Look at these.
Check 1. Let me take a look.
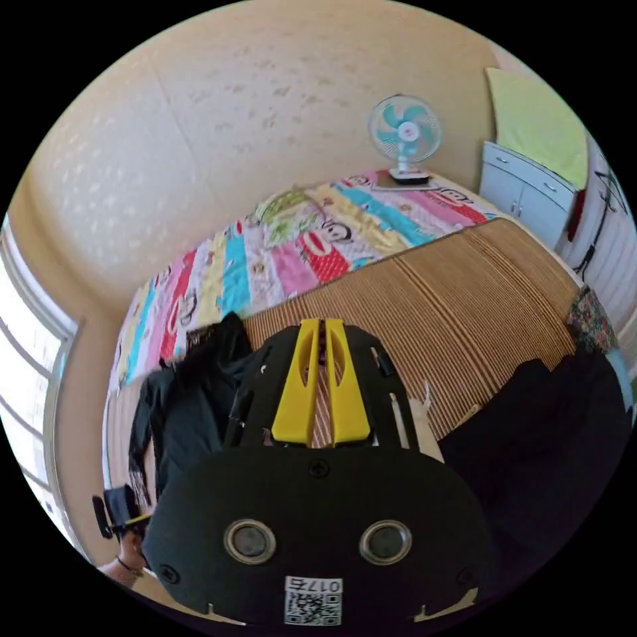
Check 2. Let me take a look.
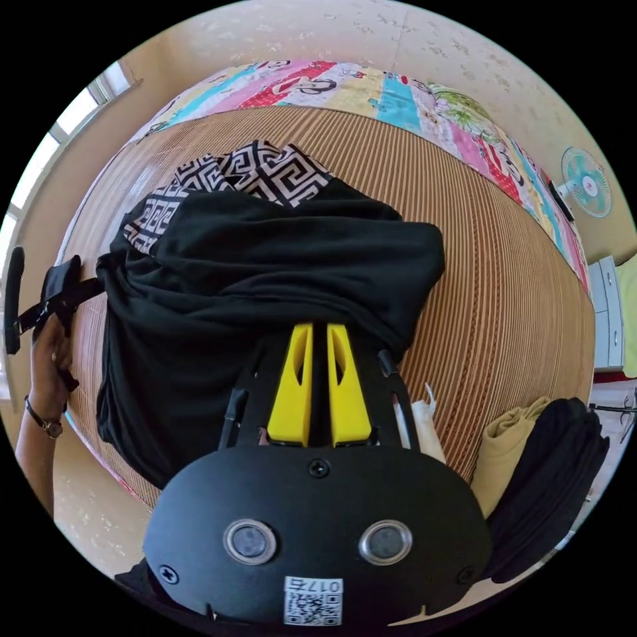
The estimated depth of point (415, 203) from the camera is 0.255 meters.
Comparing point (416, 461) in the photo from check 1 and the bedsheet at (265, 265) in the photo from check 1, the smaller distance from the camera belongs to point (416, 461) in the photo from check 1.
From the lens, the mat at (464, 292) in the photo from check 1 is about 0.457 meters away.
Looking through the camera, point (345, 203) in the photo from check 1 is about 0.875 meters away.
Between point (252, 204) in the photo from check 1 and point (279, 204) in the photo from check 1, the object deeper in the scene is point (252, 204) in the photo from check 1.
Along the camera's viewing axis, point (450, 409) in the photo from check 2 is 0.225 meters out.
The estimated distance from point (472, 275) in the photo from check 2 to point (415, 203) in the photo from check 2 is 0.158 meters.
